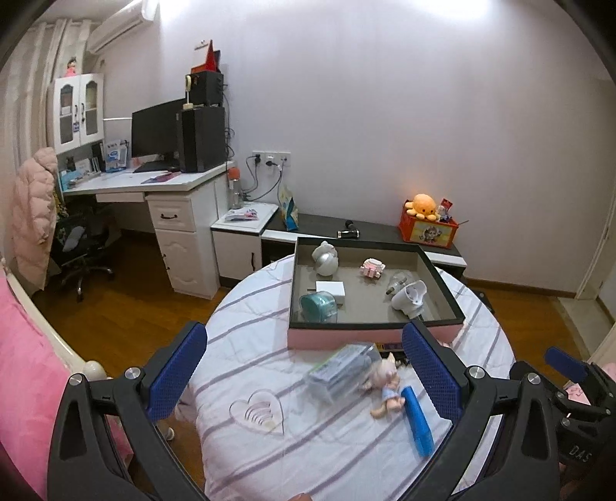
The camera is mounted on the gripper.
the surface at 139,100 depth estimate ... 49.2 in
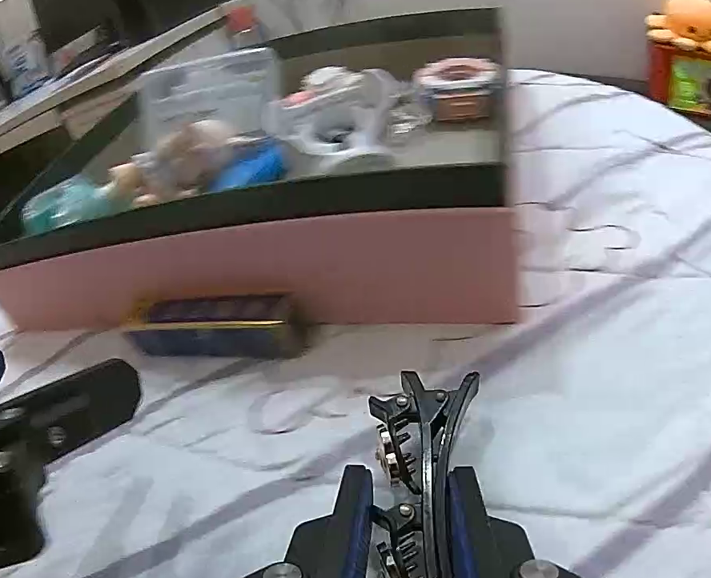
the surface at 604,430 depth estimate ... 4.8 in
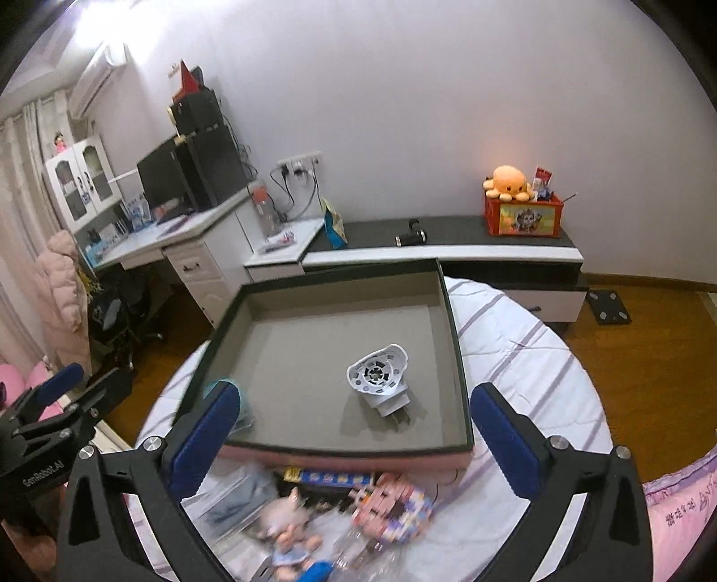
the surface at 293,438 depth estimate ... 9.7 in
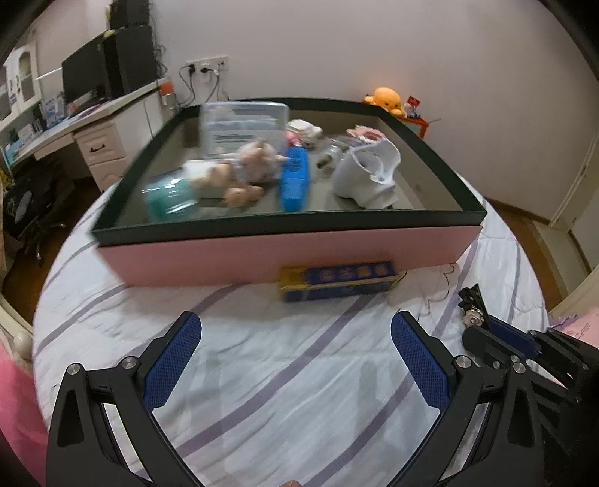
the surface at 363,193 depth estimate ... 7.1 in
